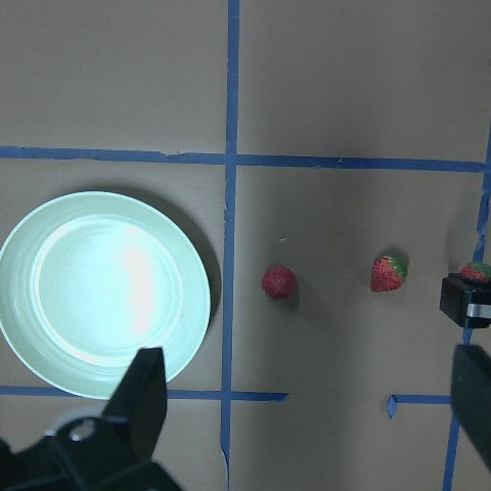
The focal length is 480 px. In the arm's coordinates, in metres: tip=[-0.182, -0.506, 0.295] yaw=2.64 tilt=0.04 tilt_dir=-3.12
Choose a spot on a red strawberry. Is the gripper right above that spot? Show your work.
Red strawberry: pixel (389, 270)
Going straight down, the gripper lands at: (281, 226)
Offset right in the image ≈ 0.095 m
Offset up in the image ≈ -0.038 m
Image right, in the arm's axes = (cos(yaw), sin(yaw)) = (cos(2.64), sin(2.64)) = (-0.877, 0.481)
Image up, in the arm's axes = (-sin(yaw), cos(yaw)) = (-0.481, -0.877)
Move = offset right × image right + offset up × image up = 0.095 × (-0.877, 0.481) + (-0.038) × (-0.481, -0.877) = (-0.065, 0.079) m
Target = tip + move = (-0.182, -0.506) + (-0.065, 0.079) = (-0.247, -0.427) m
Distance to move = √((-0.065)² + 0.079²) = 0.102 m
Lined up (within 0.02 m)? 0.102 ≥ 0.02, so no
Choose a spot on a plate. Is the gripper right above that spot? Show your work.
Plate: pixel (99, 278)
Going straight down, the gripper lands at: (281, 226)
Offset right in the image ≈ -0.172 m
Offset up in the image ≈ -0.045 m
Image right, in the arm's axes = (cos(yaw), sin(yaw)) = (cos(2.64), sin(2.64)) = (-0.877, 0.481)
Image up, in the arm's axes = (-sin(yaw), cos(yaw)) = (-0.481, -0.877)
Move = offset right × image right + offset up × image up = -0.172 × (-0.877, 0.481) + (-0.045) × (-0.481, -0.877) = (0.172, -0.043) m
Target = tip + move = (-0.182, -0.506) + (0.172, -0.043) = (-0.010, -0.549) m
Distance to move = √(0.172² + (-0.043)²) = 0.177 m
Lined up (within 0.02 m)? 0.177 ≥ 0.02, so no
